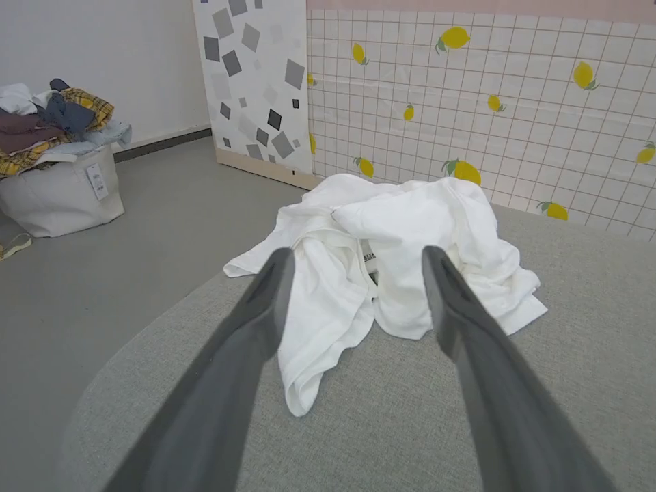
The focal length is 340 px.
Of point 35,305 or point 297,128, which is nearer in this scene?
point 35,305

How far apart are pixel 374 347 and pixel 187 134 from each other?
191.3 cm

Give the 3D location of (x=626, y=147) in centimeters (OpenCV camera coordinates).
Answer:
(69.7, -22.9, 72.9)

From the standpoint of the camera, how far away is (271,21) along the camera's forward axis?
108.9 cm

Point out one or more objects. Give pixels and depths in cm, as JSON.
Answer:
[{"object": "garment", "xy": [387, 253], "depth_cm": 28.2}]

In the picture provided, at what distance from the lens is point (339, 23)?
97.2cm

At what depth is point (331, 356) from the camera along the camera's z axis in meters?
0.246

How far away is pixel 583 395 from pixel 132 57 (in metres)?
1.930

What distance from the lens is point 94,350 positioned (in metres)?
0.781

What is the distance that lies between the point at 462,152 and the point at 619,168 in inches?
14.90

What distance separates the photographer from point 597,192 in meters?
0.803

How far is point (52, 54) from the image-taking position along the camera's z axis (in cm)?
129.7

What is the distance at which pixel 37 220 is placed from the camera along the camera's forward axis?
110.7 cm

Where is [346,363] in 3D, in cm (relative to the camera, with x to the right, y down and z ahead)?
(1.3, 8.6, 25.1)

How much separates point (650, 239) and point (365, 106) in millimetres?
850

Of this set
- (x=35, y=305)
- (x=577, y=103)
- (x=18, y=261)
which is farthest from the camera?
(x=18, y=261)

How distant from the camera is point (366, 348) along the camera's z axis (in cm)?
26.1

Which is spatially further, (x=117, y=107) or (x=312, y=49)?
(x=117, y=107)
